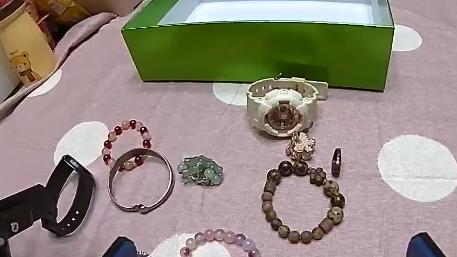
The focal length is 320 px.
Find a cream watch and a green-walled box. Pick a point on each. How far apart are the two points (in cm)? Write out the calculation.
Cream watch: at (279, 104), depth ≈ 25.7 cm
Green-walled box: at (236, 0), depth ≈ 46.3 cm
Gap in the image plane ≈ 20.2 cm
Depth gap = 46.3 − 25.7 = 20.6 cm
Distance = √(gap in the image plane² + depth gap²) = √(20.2² + 20.6²) = 28.9 cm
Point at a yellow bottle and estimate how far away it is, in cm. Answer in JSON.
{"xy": [26, 47], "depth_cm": 35.4}
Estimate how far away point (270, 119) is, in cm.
26.6
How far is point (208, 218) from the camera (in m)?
0.23
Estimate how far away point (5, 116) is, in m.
0.35
